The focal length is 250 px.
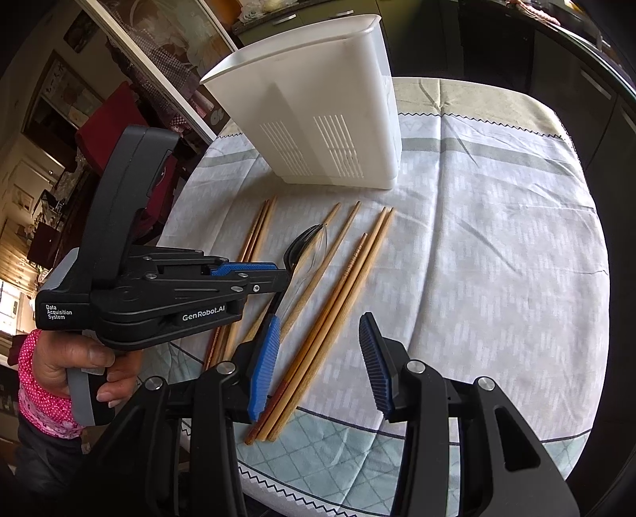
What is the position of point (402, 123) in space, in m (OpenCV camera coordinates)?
(0.106, -0.170, 0.252)

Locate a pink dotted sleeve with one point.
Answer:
[28, 358]

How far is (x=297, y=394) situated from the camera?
18.1cm

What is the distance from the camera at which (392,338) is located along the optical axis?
176 mm

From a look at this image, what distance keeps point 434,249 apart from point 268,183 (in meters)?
0.21

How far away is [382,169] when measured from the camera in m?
0.20

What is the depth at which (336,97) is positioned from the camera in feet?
0.45

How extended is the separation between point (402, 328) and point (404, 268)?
1.94 inches

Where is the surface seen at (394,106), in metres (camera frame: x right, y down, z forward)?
(0.063, -0.126, 0.162)

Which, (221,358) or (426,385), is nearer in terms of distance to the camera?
(426,385)

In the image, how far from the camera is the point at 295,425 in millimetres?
173

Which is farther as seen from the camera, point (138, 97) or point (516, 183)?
point (138, 97)

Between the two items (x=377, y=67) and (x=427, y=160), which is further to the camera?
(x=427, y=160)

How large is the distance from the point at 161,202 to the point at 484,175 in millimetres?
1174

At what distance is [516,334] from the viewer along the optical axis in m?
0.14

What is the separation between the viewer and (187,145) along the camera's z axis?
1783 millimetres

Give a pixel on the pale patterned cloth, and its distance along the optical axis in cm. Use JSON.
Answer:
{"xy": [496, 259], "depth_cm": 16.4}

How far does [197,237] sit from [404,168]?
0.27m

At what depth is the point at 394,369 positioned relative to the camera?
0.08 m
